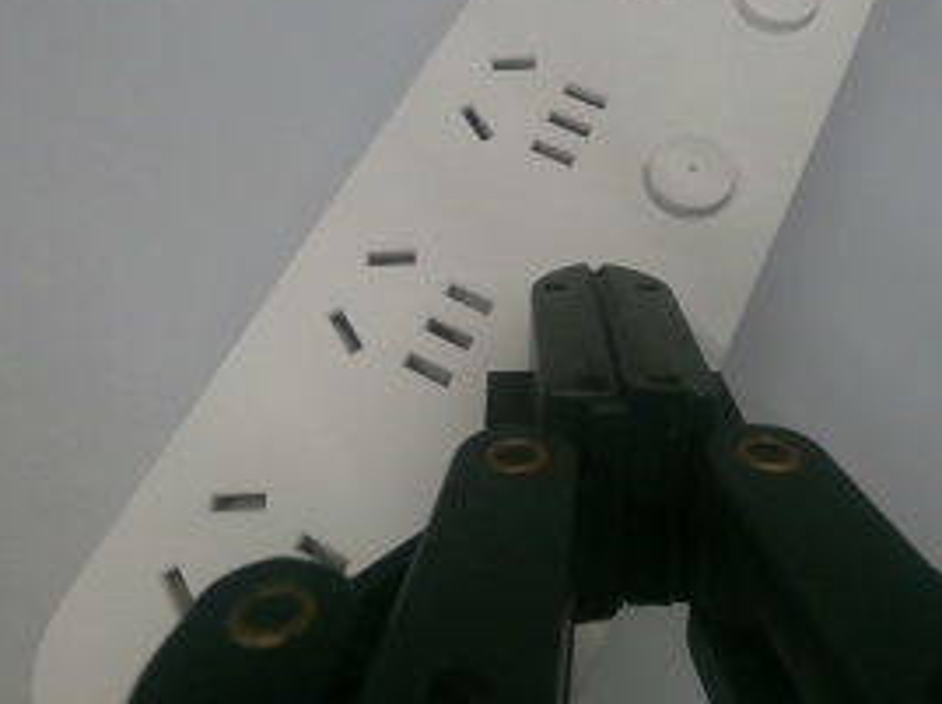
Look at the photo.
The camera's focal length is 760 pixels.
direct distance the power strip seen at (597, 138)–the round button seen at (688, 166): 1.6 centimeters
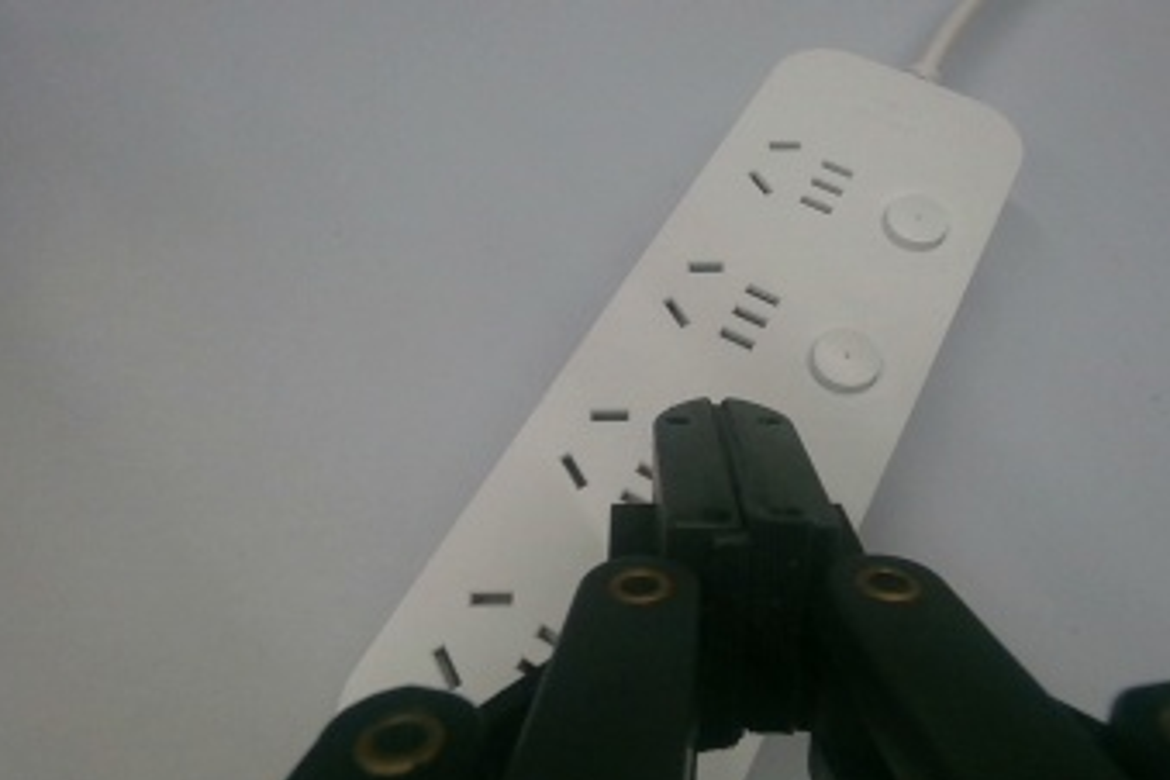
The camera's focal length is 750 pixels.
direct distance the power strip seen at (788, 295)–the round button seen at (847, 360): 2.0 centimeters
